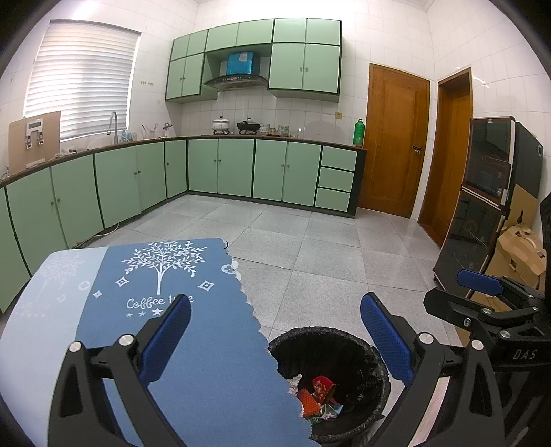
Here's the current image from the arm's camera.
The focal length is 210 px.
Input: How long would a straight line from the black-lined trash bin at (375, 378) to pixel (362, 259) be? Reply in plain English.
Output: approx 1.133m
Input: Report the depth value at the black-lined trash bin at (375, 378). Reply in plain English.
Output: Around 0.398m.
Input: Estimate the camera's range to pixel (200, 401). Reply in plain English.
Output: Close to 0.179m.
